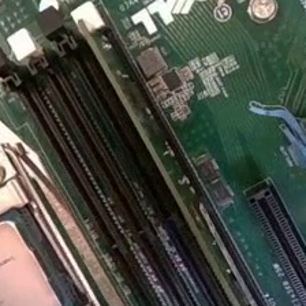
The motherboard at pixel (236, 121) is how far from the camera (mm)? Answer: 172 mm
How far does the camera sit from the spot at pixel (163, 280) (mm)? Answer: 177 mm
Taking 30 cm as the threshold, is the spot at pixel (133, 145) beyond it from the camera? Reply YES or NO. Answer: NO
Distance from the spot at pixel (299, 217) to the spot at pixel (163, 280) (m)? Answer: 0.048 m
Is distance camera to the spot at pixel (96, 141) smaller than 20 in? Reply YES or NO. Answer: YES
